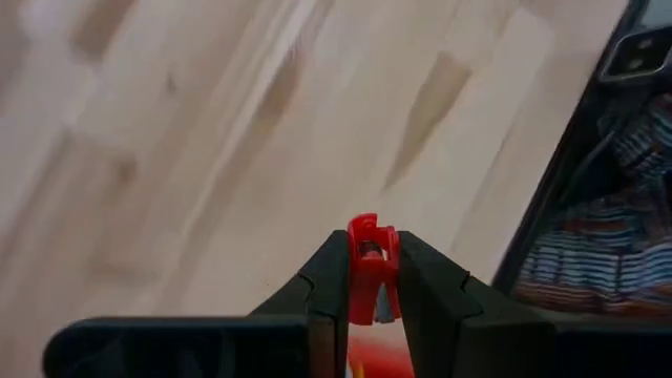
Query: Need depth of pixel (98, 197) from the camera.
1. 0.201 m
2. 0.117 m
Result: 1.
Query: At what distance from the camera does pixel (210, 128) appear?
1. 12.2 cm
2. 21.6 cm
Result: 2.
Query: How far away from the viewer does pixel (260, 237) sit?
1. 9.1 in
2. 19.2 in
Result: 1.
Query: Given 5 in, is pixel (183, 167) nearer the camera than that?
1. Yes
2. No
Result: 2.
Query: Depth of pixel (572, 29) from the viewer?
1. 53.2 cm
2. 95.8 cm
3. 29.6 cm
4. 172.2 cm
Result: 3.
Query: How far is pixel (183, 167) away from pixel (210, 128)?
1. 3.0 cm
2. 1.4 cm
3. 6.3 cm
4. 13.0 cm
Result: 1.
